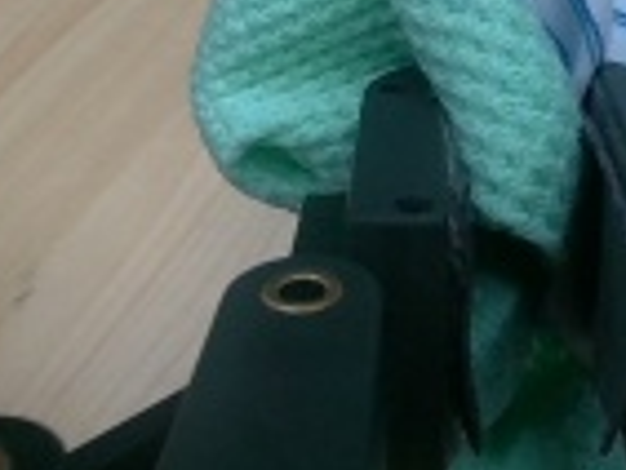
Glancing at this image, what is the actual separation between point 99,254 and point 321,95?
175 mm

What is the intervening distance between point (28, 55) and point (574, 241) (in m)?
0.26

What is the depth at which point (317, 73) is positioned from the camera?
0.11 meters

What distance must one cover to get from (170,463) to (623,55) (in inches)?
3.14

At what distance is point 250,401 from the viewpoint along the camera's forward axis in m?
0.07

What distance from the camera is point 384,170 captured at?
0.09 meters

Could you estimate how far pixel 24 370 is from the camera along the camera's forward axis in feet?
0.88

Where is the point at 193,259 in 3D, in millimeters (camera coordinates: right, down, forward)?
(-31, 6, 269)

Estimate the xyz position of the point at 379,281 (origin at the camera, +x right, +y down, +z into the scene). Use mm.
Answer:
(6, 4, 82)

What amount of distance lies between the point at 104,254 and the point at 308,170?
0.17m

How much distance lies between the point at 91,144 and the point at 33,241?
3.3 cm

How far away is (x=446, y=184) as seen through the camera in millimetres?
85

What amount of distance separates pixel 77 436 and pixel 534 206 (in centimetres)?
18.4

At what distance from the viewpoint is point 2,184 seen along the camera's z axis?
0.30 metres

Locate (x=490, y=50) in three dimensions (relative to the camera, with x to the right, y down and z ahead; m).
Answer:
(0.018, -0.018, 0.094)

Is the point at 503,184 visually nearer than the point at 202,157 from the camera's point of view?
Yes

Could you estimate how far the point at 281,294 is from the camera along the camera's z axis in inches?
3.06

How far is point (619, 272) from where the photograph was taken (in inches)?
3.37

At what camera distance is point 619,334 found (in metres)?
0.09
